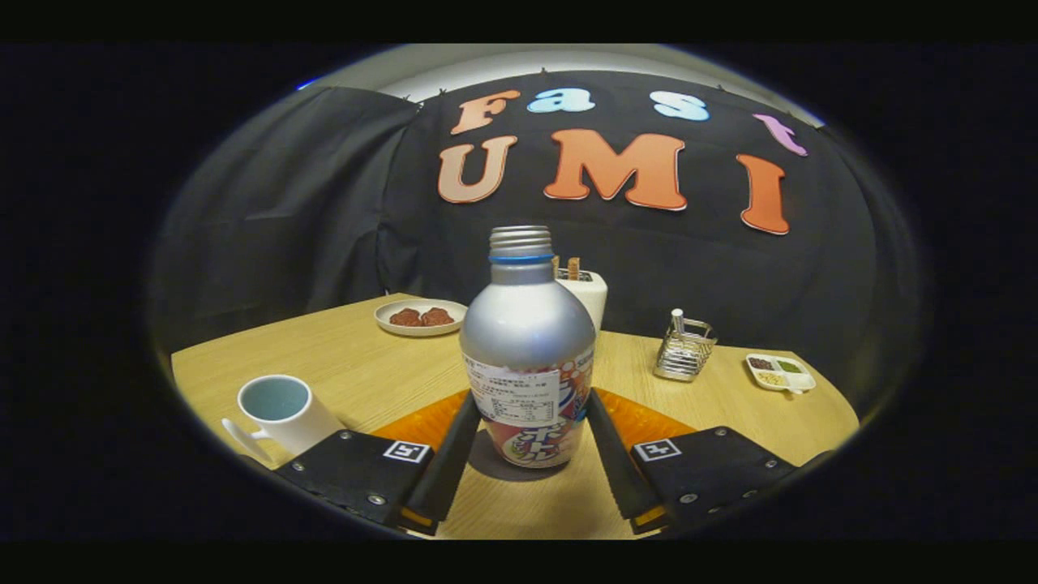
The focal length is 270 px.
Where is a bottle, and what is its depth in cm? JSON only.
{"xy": [529, 357], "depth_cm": 10.1}
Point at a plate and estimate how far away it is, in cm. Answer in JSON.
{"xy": [420, 331], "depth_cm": 48.8}
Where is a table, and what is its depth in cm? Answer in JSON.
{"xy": [349, 365], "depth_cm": 35.3}
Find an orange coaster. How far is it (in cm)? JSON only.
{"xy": [649, 422], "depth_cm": 10.1}
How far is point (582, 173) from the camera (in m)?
0.656
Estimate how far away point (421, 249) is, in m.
0.895
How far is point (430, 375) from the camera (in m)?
0.374
